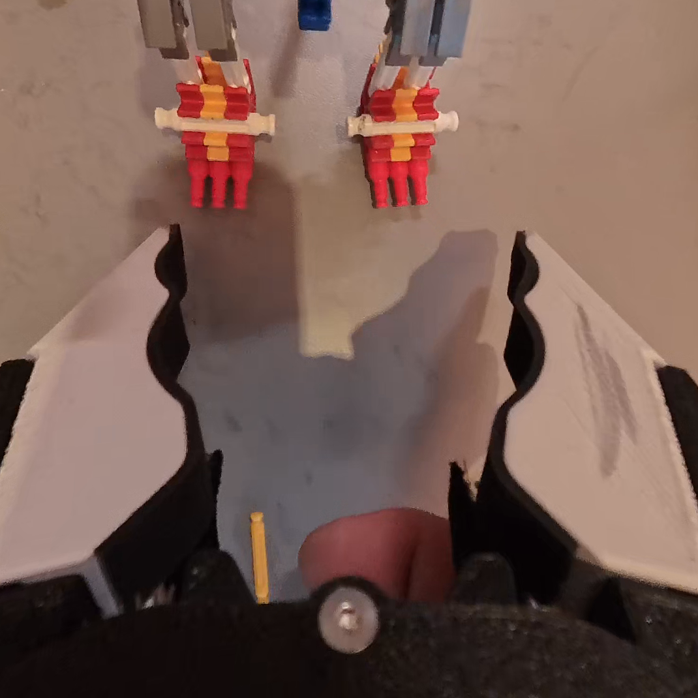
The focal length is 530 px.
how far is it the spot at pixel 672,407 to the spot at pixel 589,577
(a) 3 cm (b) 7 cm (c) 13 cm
a
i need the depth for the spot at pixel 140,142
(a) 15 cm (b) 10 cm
a
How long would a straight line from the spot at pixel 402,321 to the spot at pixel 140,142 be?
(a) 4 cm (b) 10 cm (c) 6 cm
b
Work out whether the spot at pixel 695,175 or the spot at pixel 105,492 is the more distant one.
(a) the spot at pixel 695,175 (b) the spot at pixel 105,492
a
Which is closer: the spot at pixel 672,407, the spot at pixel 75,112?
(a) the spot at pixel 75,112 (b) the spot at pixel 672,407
b
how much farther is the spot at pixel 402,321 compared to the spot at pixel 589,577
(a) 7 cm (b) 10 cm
b
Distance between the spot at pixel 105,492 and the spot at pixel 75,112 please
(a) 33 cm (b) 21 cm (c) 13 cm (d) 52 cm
c
